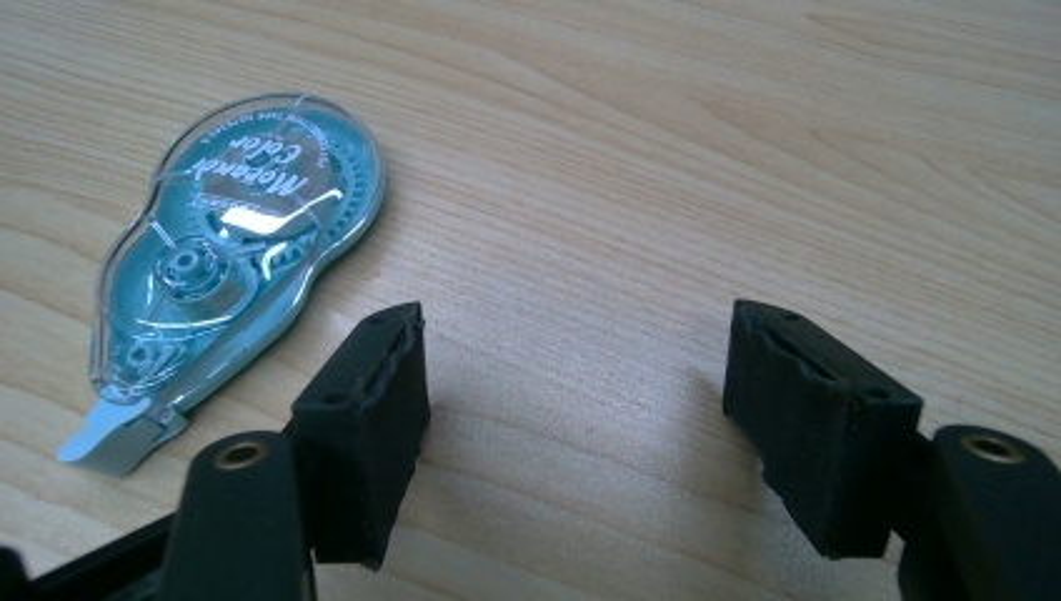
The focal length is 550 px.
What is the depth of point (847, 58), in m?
0.169
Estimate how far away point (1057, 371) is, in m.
0.117
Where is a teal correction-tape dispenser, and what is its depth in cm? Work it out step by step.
Position in the image: (266, 184)
Edge pixels: (95, 403), (336, 105)
Size in the image = sqrt((336 - 95)^2 + (403 - 105)^2) = 383 px
Real size ≈ 8.3 cm
Distance from the camera = focal length * real size / size in the image = 550 * 8.3 / 383 = 11.9 cm
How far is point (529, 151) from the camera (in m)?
0.148
